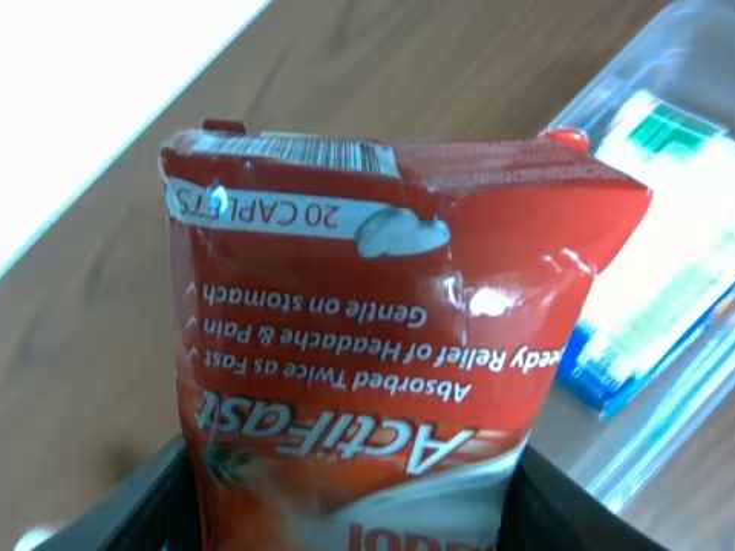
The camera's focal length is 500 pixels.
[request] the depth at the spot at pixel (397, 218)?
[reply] It's 0.063 meters away.
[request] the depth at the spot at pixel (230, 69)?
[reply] It's 0.479 meters away.
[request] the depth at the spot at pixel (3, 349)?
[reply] It's 0.422 meters away.
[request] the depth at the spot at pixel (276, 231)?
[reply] It's 0.064 meters away.
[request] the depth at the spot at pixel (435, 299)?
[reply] It's 0.066 meters away.
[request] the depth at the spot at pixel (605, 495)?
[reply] It's 0.290 meters away.
